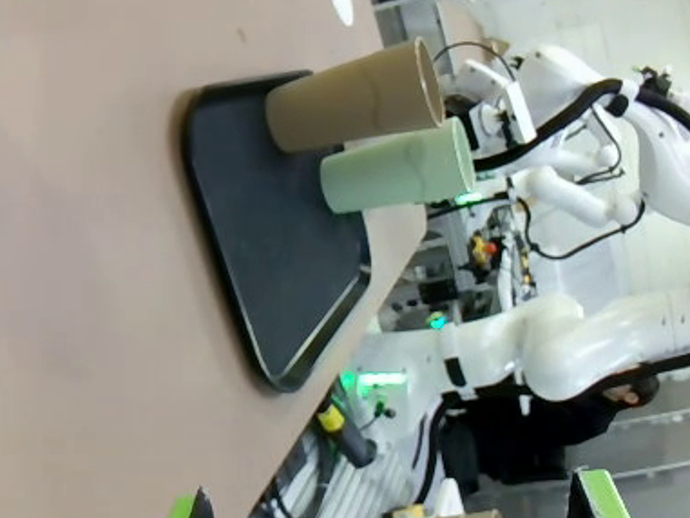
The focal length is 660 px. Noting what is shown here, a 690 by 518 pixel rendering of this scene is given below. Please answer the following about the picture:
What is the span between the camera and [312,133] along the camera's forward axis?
2.016 ft

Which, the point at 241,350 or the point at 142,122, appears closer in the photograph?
the point at 142,122

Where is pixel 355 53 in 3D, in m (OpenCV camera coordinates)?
(0.016, -0.309, 0.965)

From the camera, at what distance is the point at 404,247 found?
3.350ft

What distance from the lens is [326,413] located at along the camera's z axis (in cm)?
90.3

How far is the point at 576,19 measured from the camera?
15.910 feet

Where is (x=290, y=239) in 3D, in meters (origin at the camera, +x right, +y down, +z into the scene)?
(-0.052, -0.018, 0.628)

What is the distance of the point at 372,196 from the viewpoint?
0.707 meters

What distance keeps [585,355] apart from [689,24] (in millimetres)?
4730

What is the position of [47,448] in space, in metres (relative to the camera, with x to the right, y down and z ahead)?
(-0.152, 0.097, 0.307)

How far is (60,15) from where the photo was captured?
368mm

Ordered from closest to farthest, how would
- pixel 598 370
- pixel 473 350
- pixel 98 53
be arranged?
pixel 98 53 → pixel 598 370 → pixel 473 350

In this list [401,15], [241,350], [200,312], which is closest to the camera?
[200,312]

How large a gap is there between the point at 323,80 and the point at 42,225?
0.335m

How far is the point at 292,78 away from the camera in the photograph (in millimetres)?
677

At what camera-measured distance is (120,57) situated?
422 mm

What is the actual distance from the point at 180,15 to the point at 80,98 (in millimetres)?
164

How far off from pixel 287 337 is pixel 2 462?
1.078 feet

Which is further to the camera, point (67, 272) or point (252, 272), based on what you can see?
point (252, 272)

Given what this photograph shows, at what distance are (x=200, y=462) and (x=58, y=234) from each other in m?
0.183

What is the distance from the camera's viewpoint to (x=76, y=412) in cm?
33.3

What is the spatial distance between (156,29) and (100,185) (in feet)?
0.505

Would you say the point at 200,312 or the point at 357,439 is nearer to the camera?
the point at 200,312
